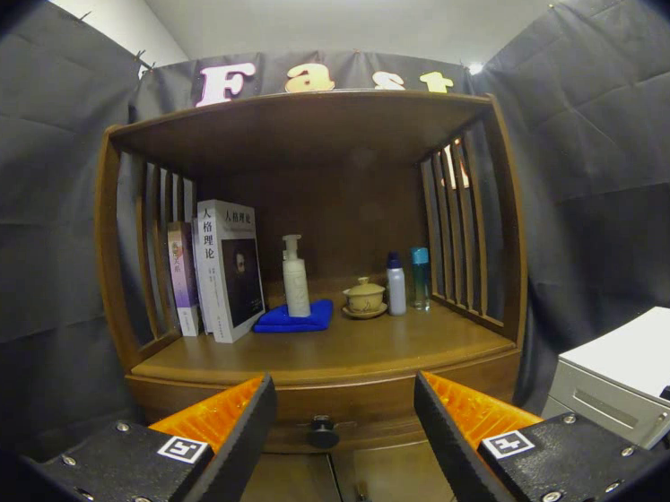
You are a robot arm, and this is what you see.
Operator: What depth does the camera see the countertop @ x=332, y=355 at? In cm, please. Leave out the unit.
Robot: 38.3
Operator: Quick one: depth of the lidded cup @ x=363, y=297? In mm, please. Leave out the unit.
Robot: 537
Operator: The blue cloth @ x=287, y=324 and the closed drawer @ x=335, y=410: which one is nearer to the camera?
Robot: closed drawer
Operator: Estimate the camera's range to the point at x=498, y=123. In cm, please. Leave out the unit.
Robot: 31.0
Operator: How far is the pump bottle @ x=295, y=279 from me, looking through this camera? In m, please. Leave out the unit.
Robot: 0.555
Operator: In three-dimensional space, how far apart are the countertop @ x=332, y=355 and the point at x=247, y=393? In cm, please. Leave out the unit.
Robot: 27.3
